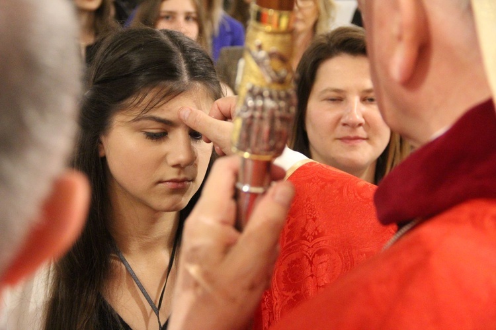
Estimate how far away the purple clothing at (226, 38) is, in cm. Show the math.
Edges: (232, 17), (214, 61)
Real span ≈ 27.7 cm
Span in the image = √((232 − 214)² + (61 − 17)²) = 48 px
Focal length ≈ 620 px
Depth = focal length × real span ÷ span in the image = 620 × 27.7 ÷ 48 = 357.8 cm
